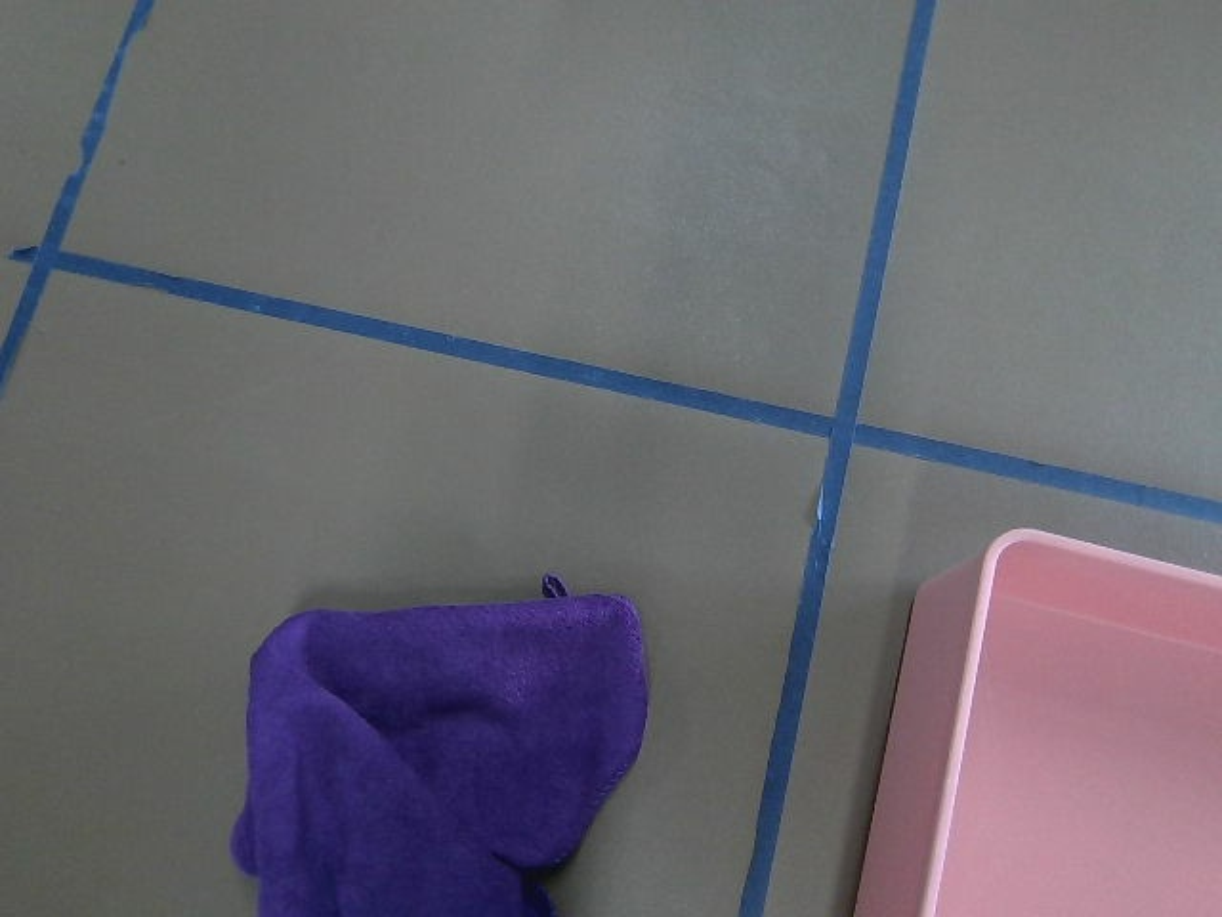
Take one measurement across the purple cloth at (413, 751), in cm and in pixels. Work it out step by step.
Real span ≈ 15.9 cm
Edge pixels: (249, 751), (636, 751)
Span in the image = 636 - 249 = 387 px
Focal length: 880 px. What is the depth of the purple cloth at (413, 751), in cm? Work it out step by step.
Depth = focal length * real span / span in the image = 880 * 15.9 / 387 = 36.2 cm
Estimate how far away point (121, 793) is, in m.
0.391
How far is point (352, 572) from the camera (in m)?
0.409
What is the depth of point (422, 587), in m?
0.407
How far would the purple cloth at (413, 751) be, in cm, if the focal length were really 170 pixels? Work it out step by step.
Depth = focal length * real span / span in the image = 170 * 15.9 / 387 = 7.0 cm
